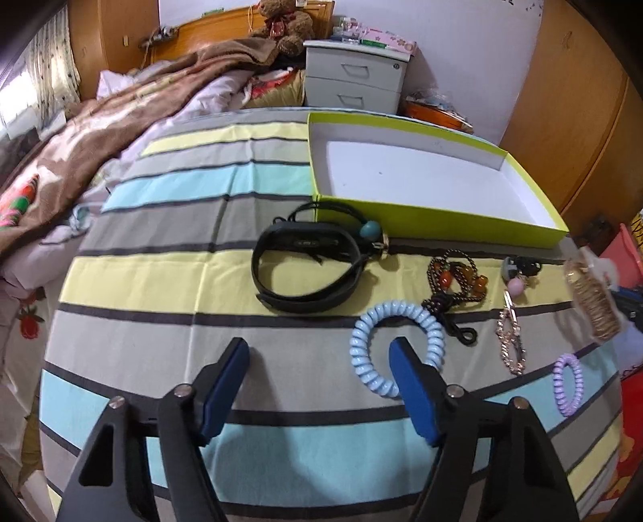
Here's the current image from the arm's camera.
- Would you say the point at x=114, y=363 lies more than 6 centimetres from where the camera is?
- yes
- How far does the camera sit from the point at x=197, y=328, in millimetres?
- It's 124 millimetres away.
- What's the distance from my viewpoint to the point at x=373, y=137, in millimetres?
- Roughly 236 millimetres.
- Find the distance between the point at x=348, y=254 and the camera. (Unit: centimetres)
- That's 15.5 centimetres.
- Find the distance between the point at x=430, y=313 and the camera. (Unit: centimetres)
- Approximately 13.1 centimetres.
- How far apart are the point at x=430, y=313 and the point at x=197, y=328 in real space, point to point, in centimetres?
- approx 13.2 centimetres
